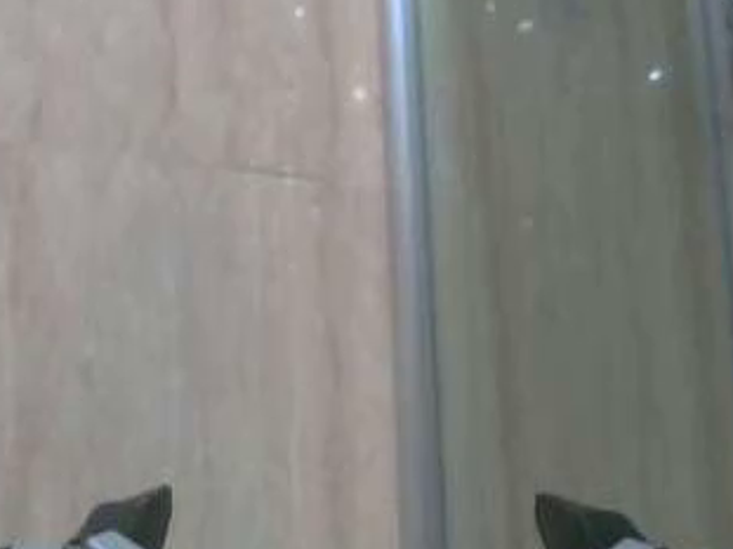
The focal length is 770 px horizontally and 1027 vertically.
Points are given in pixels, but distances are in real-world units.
1. Distance from point [130, 161] to point [74, 20]?
~0.116 m
2. Distance from point [432, 326] to point [460, 239]?
~0.080 m
3. Distance from point [679, 387] to point [522, 83]?
~0.280 m
4. Is point [460, 239] nearer the camera than point [679, 387], or is it the reverse?
Point [679, 387]
5. Estimate the camera's range to point [74, 20].
~0.726 m
